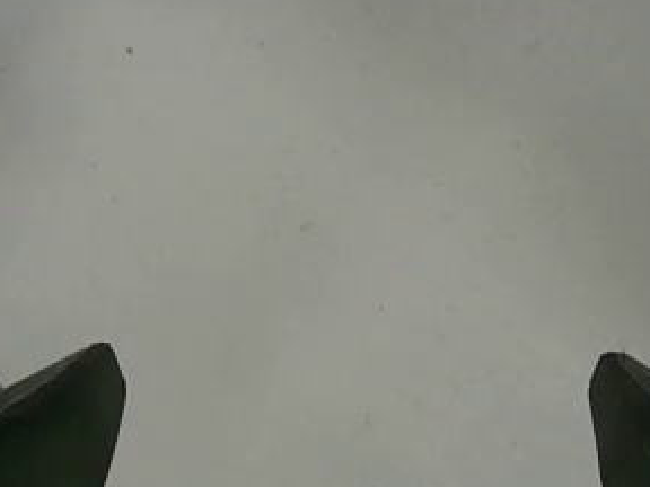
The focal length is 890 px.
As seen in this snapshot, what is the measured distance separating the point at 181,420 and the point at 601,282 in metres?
0.236

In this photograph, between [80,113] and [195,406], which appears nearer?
[195,406]

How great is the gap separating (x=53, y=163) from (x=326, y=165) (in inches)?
8.39

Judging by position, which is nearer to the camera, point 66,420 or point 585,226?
point 66,420

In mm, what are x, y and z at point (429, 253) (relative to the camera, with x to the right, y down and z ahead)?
(52, 5, 436)

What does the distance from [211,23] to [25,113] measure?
0.157 metres

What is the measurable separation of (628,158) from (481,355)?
0.370 feet

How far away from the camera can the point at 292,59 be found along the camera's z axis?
518 millimetres

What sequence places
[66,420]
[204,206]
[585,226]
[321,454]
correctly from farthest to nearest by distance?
[204,206]
[321,454]
[585,226]
[66,420]

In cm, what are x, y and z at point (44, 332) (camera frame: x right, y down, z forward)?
(-17.2, 5.5, 55.4)

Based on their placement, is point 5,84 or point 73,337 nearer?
point 73,337

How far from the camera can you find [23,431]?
116 millimetres

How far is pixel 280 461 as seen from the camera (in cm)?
44.3

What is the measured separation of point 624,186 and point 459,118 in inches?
3.73

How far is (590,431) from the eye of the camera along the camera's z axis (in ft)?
1.214

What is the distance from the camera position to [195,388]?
484mm

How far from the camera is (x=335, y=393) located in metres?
0.439

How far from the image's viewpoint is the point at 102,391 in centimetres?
14.8

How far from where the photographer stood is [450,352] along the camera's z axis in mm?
414

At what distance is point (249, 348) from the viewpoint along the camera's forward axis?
1.553ft

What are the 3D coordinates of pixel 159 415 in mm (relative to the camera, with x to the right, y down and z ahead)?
(-91, 95, 491)

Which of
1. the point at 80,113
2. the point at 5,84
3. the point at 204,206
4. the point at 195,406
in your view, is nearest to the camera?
the point at 195,406
